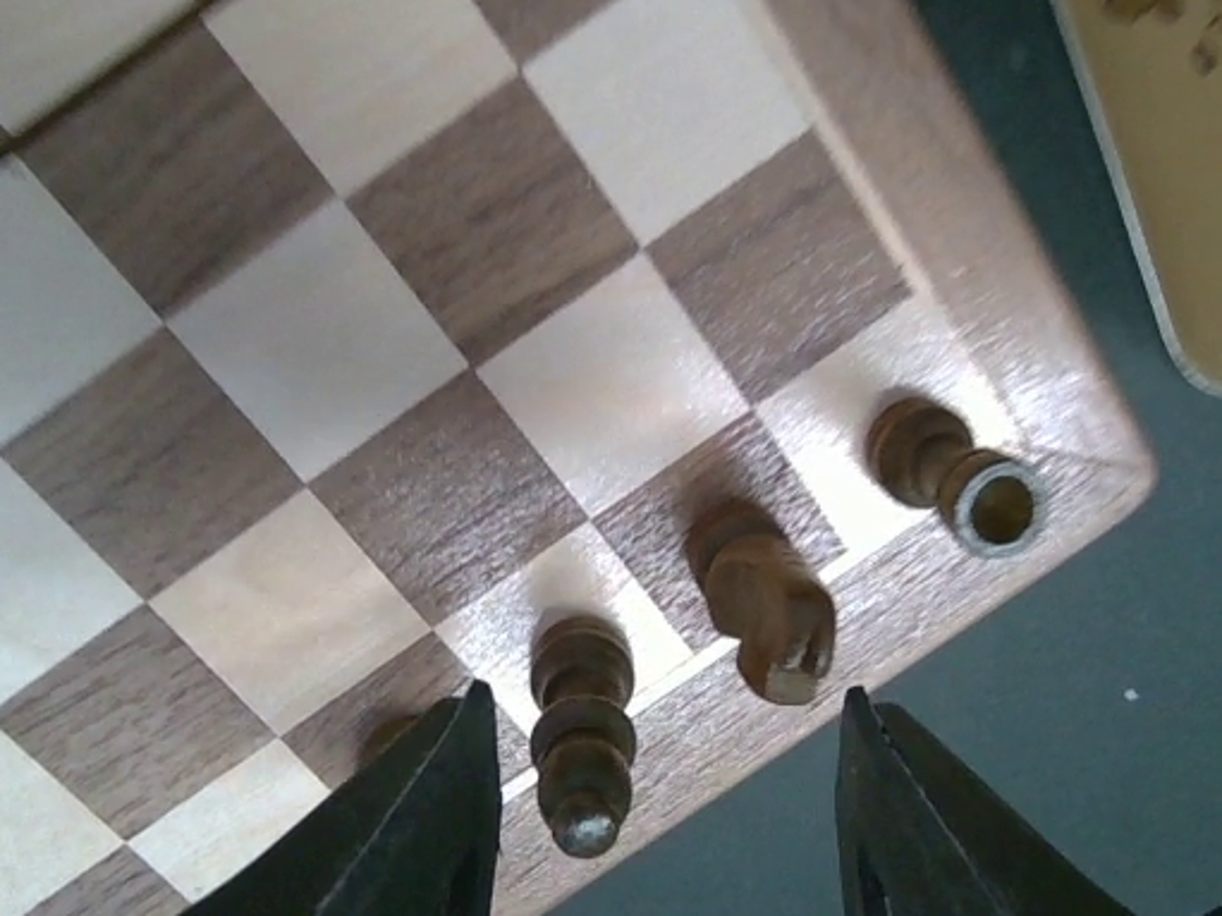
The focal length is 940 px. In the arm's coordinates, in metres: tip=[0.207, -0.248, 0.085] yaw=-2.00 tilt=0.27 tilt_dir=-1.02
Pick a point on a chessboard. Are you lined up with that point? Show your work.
Chessboard: at (405, 226)
Where the gripper would land: (620, 559)
Gap right in the picture ≈ -0.030 m
Gap up in the picture ≈ 0.051 m
Picture right, in the arm's axes = (cos(yaw), sin(yaw)) = (cos(-2.00), sin(-2.00)) = (-0.416, -0.909)
Picture up, in the arm's axes = (-sin(yaw), cos(yaw)) = (0.909, -0.416)
Move = gap right × picture right + gap up × picture up = -0.030 × (-0.416, -0.909) + 0.051 × (0.909, -0.416) = (0.059, 0.006) m
Goal = tip + move = (0.207, -0.248) + (0.059, 0.006) = (0.266, -0.242) m
Distance to move = √(0.059² + 0.006²) = 0.059 m
Lined up (within 0.02 m)? 0.059 ≥ 0.02, so no
